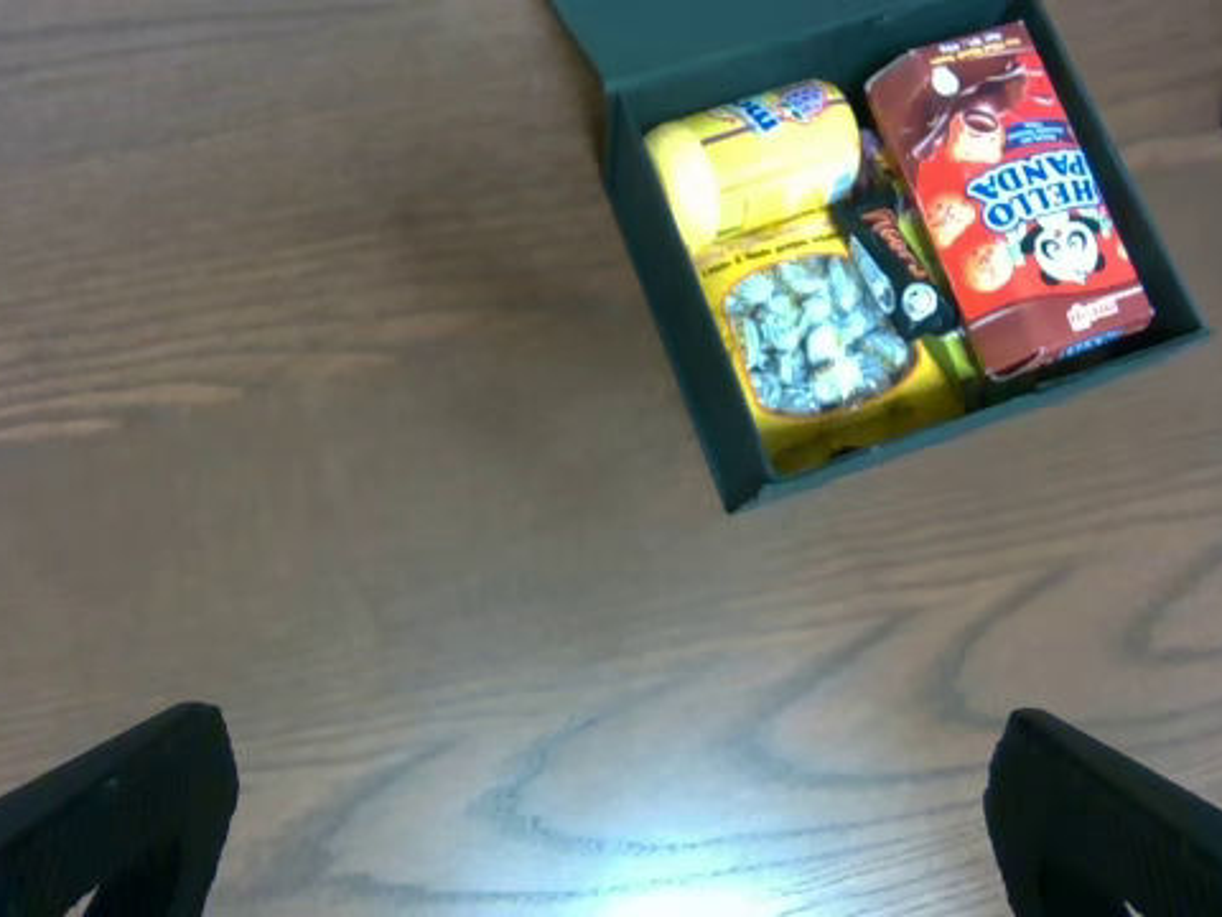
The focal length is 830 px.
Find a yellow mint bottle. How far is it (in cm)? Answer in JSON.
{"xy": [754, 156], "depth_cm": 35.3}
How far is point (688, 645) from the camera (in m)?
0.38
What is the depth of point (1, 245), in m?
0.41
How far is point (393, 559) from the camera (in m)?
0.39
